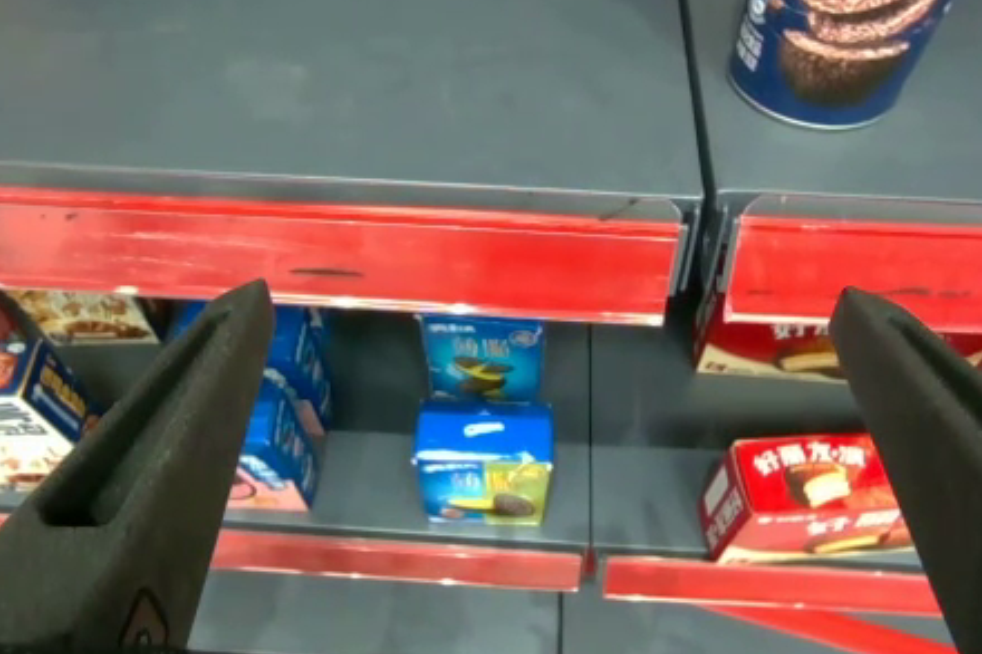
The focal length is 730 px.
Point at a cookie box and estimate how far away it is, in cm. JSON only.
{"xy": [480, 443], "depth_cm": 51.6}
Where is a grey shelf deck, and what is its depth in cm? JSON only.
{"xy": [436, 65], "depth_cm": 30.8}
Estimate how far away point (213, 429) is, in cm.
9.7
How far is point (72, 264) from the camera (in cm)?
28.1
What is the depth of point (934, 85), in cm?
30.8
